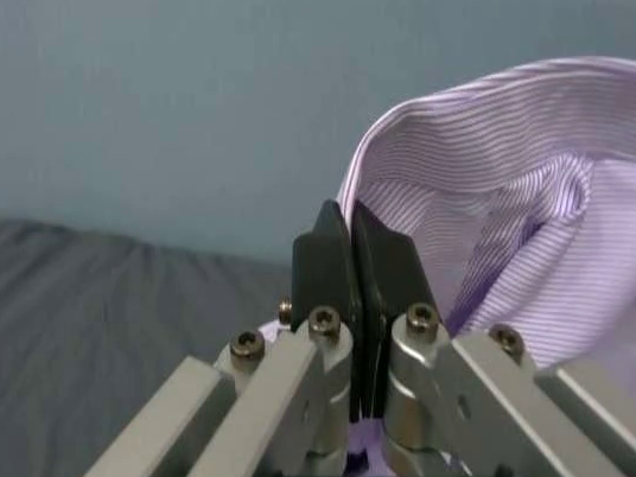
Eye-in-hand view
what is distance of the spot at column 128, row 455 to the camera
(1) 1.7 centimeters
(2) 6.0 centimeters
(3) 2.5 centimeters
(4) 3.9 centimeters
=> 2
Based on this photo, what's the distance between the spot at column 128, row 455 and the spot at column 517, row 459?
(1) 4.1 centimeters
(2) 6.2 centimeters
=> 2
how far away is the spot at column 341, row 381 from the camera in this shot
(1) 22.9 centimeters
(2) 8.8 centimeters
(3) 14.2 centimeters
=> 2
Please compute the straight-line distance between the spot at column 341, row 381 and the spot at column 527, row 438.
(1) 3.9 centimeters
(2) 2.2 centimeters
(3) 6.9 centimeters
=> 1
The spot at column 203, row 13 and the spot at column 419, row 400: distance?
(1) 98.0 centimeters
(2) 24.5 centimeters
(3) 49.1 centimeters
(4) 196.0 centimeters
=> 3
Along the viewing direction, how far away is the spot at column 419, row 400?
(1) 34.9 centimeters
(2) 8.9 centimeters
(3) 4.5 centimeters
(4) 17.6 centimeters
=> 2
